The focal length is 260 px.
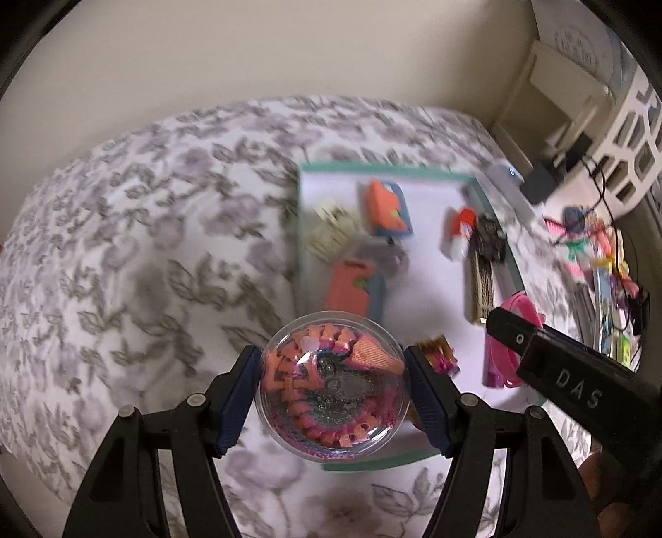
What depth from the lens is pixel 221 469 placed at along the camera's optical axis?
0.528 feet

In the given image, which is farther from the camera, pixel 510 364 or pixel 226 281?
pixel 226 281

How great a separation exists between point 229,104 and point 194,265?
0.353m

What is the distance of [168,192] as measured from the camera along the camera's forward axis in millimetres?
274

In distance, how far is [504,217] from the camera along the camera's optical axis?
298mm

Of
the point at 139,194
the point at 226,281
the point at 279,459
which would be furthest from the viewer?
the point at 139,194

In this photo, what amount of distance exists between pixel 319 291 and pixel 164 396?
17.8cm

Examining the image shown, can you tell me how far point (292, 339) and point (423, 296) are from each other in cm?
16.4

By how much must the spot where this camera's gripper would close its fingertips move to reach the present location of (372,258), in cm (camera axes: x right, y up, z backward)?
(3.8, 5.8, -9.3)

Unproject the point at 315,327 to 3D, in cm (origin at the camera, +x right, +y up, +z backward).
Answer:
(-0.6, -1.9, -11.5)

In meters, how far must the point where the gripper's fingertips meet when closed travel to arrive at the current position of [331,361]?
0.024

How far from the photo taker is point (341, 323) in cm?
11.6

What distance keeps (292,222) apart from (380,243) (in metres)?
0.100

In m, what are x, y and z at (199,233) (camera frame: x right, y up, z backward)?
(-0.143, 0.056, -0.251)

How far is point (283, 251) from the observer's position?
0.812 feet

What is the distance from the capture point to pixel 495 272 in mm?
254

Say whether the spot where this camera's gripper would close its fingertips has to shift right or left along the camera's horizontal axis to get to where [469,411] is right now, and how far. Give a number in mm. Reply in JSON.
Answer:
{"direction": "right", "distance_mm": 44}

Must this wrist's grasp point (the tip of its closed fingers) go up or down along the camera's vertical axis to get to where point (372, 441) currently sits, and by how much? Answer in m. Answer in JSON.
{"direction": "down", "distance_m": 0.033}

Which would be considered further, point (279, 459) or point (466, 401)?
point (279, 459)

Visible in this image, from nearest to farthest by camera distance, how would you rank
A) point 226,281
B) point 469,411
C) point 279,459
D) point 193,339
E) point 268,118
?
point 469,411, point 279,459, point 193,339, point 226,281, point 268,118

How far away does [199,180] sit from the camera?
28.3 cm

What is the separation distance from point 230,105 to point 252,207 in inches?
11.33

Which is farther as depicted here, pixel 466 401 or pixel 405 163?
pixel 405 163

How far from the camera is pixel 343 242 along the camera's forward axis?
221mm

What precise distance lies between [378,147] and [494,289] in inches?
9.75

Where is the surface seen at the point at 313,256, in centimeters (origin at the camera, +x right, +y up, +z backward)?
(-1.6, 2.7, -24.5)

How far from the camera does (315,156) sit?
0.308 m
